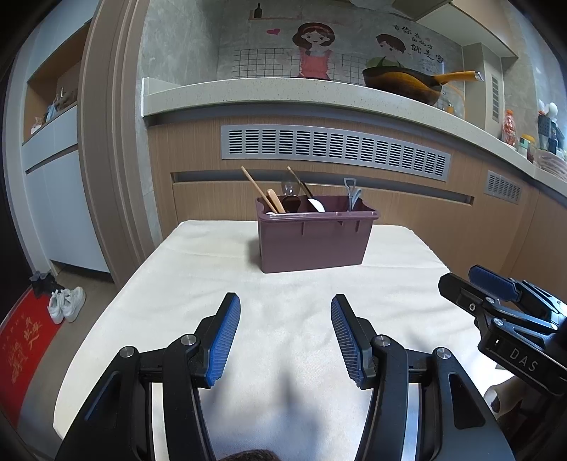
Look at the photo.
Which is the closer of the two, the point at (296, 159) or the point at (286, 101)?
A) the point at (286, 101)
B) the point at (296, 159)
A)
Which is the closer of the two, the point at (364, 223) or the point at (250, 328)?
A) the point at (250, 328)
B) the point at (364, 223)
A)
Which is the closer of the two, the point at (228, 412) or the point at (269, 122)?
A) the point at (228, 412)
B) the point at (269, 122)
A)
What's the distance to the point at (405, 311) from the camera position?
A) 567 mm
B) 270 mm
B)
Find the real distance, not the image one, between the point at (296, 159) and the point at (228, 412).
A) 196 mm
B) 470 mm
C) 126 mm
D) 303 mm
B)
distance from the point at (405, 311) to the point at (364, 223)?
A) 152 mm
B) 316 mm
A)
